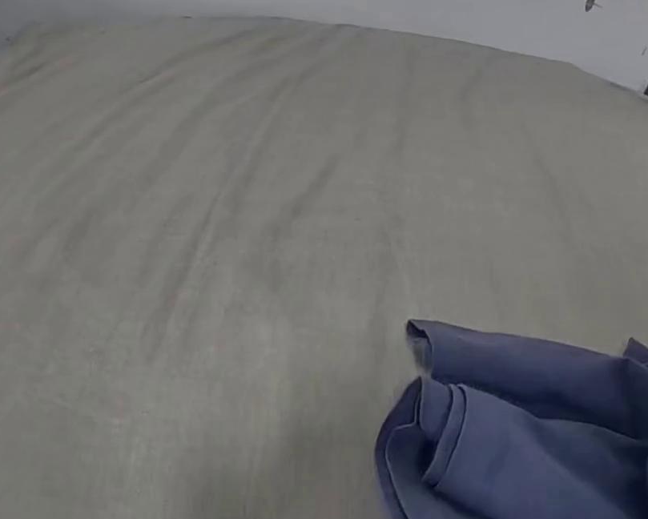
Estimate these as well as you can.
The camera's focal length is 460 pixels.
Query: Is the spot at pixel (365,251) farther from the camera than the spot at pixel (301,48), or is it the other way around?
Result: The spot at pixel (301,48)
Query: How far away from the viewer does the spot at pixel (313,145) sit?
Result: 41.4 centimetres
Query: What depth would a depth sensor at the camera report for the spot at pixel (274,184)?
Result: 36.1 centimetres
